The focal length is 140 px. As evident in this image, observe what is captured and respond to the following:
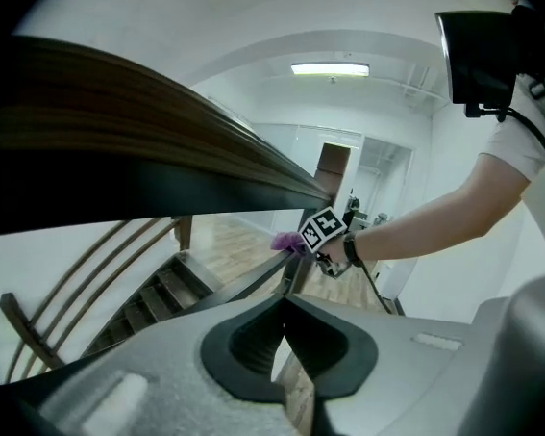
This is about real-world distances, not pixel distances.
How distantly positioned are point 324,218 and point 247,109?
3509 millimetres

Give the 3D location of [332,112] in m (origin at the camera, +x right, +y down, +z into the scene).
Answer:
(1.066, -1.969, 2.232)

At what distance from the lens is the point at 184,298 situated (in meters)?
1.088

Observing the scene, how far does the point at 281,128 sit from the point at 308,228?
3.095 metres

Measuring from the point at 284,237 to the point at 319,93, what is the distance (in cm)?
320.5

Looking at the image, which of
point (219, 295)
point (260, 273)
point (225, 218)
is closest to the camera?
point (219, 295)

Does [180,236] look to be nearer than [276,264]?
No

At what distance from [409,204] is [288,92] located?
3.169 metres

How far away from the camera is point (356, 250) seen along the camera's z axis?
0.268 meters

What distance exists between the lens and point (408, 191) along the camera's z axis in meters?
1.728

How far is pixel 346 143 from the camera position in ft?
7.234

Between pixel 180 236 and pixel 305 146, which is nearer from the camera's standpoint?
pixel 180 236

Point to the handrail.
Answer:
(115,143)

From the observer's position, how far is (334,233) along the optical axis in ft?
0.949

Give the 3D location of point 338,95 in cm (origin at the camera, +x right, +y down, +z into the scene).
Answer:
(119.8, -231.1, 211.5)

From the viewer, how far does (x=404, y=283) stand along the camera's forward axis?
1365 mm

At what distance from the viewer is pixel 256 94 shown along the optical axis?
276.2 centimetres

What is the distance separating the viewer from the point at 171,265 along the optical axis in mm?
1395
